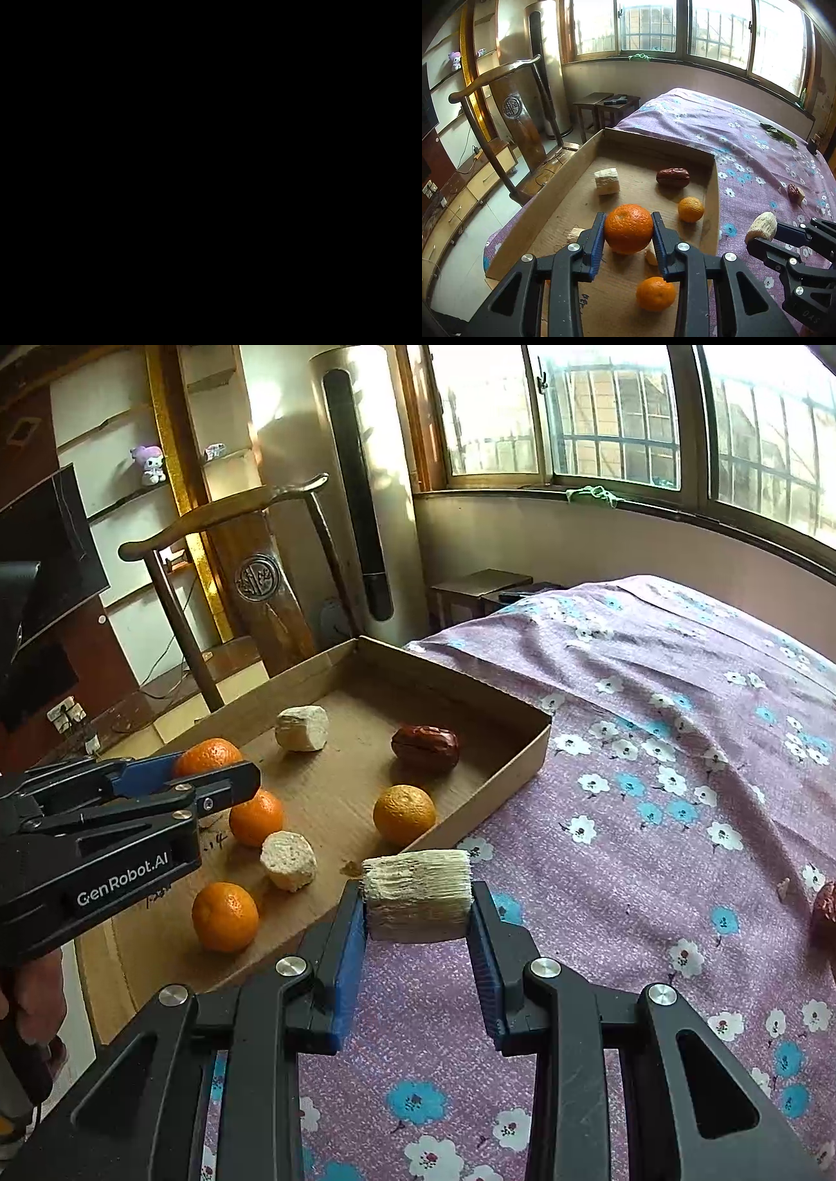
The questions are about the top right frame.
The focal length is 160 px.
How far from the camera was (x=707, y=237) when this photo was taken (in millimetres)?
161

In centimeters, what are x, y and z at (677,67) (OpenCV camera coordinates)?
(40.5, -90.2, 107.8)

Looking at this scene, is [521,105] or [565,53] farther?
[565,53]

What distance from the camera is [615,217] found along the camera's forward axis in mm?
105

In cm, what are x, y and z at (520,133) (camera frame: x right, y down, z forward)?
(-45.2, -17.3, 53.7)

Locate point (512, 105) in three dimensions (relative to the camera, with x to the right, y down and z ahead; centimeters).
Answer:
(-47.7, -28.3, 47.8)

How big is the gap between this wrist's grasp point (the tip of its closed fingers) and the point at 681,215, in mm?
85

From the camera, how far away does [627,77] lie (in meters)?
1.335

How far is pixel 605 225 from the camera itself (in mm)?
105

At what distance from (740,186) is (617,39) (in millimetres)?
1683

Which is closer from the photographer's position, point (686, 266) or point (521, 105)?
point (686, 266)

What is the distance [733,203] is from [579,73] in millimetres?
1902

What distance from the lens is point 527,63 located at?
1.524ft

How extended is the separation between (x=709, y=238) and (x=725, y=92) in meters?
1.343

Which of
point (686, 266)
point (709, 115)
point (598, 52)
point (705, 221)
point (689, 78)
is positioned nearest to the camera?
point (686, 266)

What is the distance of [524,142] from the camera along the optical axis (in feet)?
1.851

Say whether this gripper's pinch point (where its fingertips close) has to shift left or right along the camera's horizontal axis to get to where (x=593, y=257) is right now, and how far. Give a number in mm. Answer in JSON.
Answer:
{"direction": "left", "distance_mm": 18}

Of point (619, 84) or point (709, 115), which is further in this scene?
point (619, 84)

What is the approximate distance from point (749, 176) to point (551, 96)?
1821 mm

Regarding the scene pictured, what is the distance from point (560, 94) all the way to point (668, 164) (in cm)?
177.0

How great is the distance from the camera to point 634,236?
0.097 metres

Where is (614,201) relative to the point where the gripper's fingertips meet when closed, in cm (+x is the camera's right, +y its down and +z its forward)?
(-1.9, 0.2, 8.1)

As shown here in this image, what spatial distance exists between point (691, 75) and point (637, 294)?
4.700 feet

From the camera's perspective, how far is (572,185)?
0.755 feet

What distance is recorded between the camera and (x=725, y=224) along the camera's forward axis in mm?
191

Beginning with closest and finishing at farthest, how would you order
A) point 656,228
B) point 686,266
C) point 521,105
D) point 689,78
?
point 686,266
point 656,228
point 521,105
point 689,78

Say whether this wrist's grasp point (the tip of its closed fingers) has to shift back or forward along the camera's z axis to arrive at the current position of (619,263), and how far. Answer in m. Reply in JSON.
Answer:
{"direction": "forward", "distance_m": 0.021}
